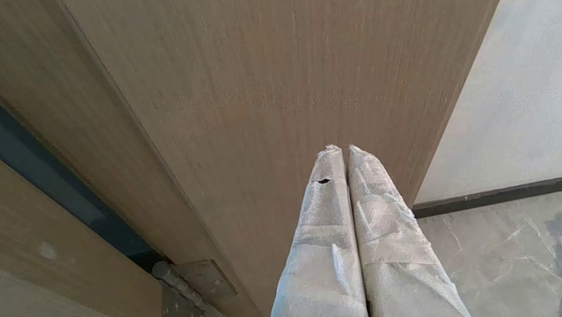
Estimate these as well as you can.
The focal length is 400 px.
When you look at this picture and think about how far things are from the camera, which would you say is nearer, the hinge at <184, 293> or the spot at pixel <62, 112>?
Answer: the spot at pixel <62, 112>
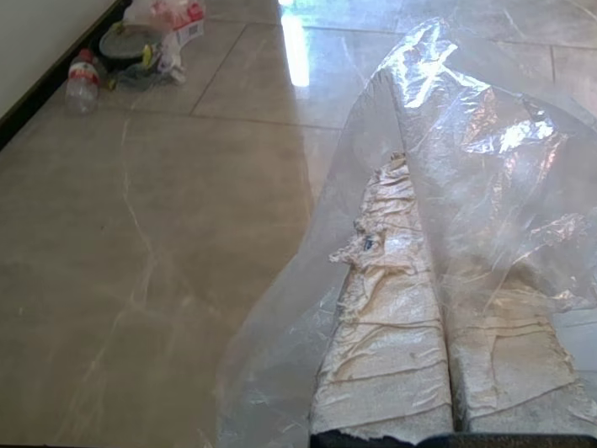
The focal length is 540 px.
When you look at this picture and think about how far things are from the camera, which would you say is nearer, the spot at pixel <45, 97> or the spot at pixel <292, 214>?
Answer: the spot at pixel <292, 214>
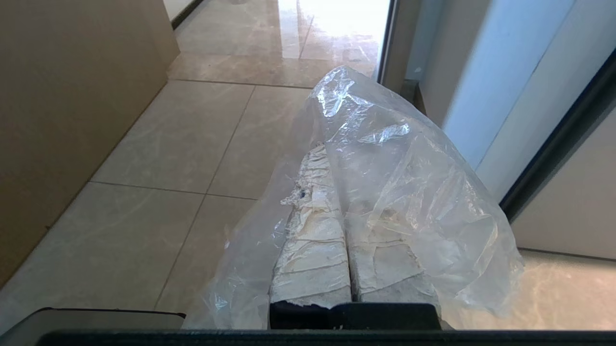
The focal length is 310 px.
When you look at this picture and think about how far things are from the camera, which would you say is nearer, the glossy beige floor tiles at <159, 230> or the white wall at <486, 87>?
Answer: the white wall
